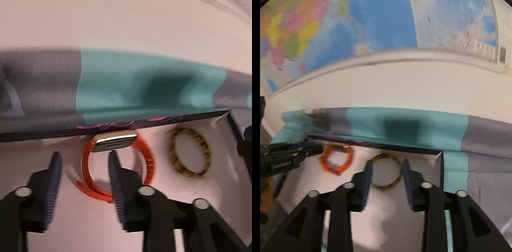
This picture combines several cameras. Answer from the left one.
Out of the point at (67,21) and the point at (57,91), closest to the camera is the point at (67,21).
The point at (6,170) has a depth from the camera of 0.125 meters.
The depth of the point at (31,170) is 0.134 meters.
